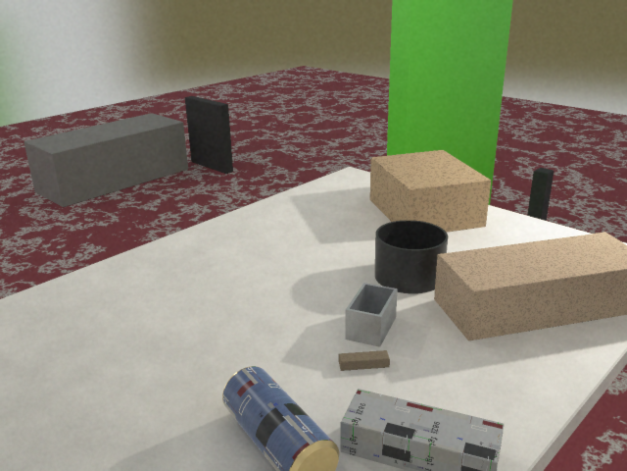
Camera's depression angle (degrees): 25 deg
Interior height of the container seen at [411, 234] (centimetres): 6 centimeters
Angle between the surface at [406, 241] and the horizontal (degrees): 90 deg
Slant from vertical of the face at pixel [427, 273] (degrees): 1 deg
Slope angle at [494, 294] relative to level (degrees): 90 deg
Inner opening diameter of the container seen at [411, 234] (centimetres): 9 centimeters
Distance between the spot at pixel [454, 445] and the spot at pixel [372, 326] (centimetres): 21 centimeters
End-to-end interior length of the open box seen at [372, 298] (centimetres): 6 centimeters
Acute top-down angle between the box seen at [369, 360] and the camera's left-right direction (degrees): 5 deg
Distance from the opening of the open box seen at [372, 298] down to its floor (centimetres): 4 centimeters
